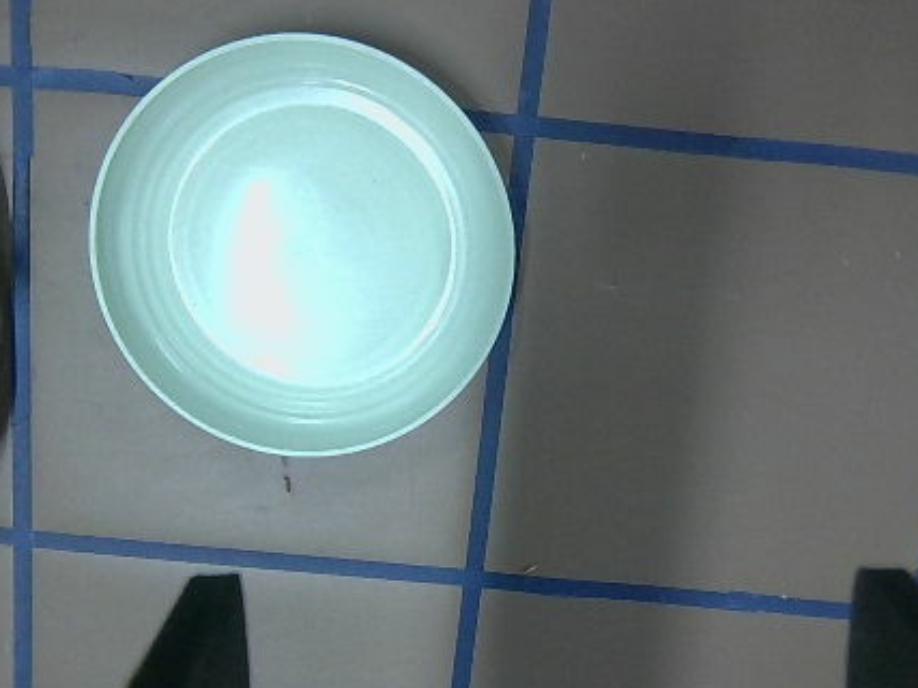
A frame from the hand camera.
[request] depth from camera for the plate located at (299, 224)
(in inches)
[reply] Approx. 18.7 in
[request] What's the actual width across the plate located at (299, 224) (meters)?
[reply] Approx. 0.194 m
